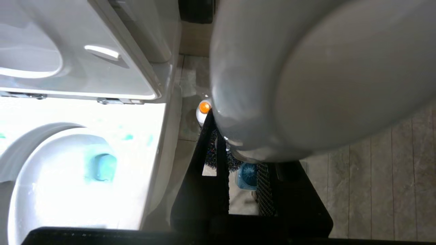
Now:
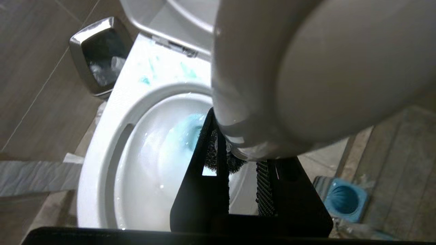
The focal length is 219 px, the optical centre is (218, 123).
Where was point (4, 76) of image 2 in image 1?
out of view
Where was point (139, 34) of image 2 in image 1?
out of view
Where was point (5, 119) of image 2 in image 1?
out of view
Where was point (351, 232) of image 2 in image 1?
hidden
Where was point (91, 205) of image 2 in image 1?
out of view
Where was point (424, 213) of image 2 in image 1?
[335, 159]
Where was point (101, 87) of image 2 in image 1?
out of view
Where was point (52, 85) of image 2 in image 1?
out of view
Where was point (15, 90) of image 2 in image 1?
out of view
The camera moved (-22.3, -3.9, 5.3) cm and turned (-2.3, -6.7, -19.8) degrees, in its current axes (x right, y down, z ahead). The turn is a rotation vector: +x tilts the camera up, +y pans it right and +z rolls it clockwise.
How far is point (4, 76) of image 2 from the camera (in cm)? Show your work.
Match in image 1: out of view, so can't triangulate
Depth by eye ≈ 53.5 cm
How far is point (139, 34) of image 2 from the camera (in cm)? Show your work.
Match in image 1: out of view, so can't triangulate
Depth by eye ≈ 47.9 cm
